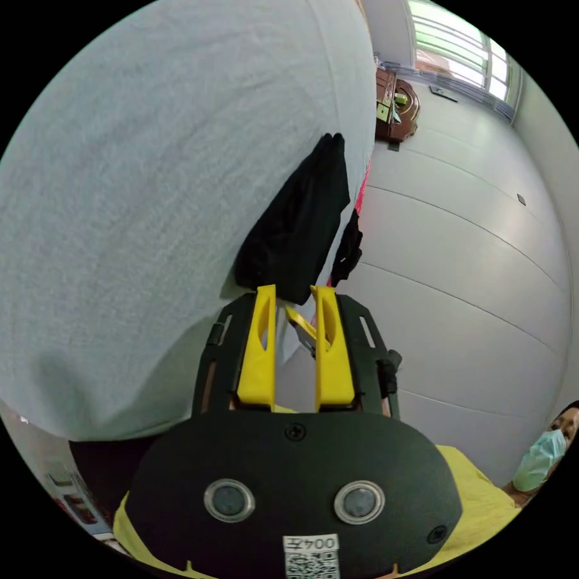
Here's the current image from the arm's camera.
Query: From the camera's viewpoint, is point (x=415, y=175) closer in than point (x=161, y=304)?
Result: No.
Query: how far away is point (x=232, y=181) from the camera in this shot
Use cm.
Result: Roughly 13.5 cm.
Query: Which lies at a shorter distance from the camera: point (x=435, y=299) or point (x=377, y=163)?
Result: Point (x=435, y=299).
